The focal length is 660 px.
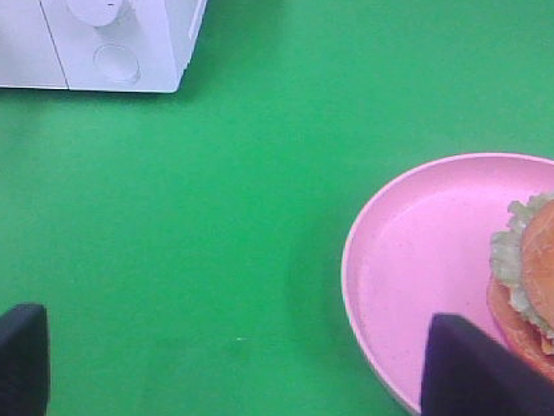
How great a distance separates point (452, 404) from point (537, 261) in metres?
0.253

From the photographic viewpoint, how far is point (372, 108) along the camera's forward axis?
527mm

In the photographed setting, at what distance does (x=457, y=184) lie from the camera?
45.7 centimetres

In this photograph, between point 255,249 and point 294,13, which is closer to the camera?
point 255,249

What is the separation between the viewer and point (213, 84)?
21.62 inches

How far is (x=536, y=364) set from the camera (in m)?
0.364

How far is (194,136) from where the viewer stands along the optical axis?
1.678 feet

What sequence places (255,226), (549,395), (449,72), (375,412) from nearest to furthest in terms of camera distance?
1. (549,395)
2. (375,412)
3. (255,226)
4. (449,72)

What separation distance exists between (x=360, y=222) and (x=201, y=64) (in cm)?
23.1

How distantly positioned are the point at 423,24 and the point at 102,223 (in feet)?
1.098

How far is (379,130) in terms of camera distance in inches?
20.10

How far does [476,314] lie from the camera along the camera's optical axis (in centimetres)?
40.4

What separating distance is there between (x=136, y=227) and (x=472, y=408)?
0.370m

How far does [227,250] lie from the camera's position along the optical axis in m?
0.442

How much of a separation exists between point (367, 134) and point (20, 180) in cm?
26.3

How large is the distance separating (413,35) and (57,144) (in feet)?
1.040

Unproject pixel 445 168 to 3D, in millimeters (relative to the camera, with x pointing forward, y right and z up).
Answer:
(451, 113, 27)

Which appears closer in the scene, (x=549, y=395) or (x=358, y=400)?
(x=549, y=395)

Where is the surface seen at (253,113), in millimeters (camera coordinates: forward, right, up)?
(526, -19, 75)

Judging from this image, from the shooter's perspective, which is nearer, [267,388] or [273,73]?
[267,388]

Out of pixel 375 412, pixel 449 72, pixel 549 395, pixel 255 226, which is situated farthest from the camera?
pixel 449 72

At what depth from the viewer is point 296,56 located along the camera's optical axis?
57.0 centimetres

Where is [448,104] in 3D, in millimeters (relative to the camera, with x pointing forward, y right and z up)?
(528, 134, 82)
